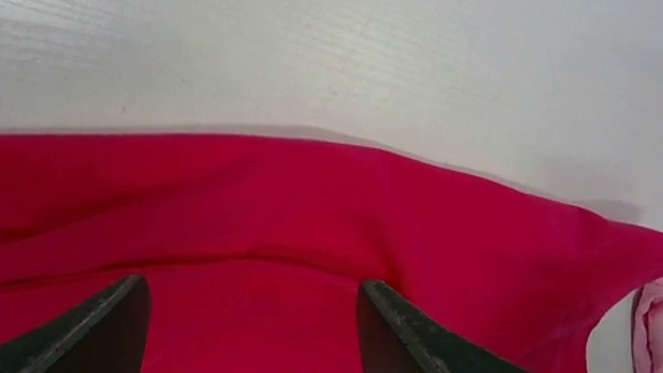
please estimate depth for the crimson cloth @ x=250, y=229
29.8 cm.

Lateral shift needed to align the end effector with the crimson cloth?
Best guess: 0.7 cm to the left.

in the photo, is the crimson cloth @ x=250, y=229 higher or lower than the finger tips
The crimson cloth @ x=250, y=229 is higher in the photo.

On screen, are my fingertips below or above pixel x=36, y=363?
The fingertips appear above pixel x=36, y=363 in the image.

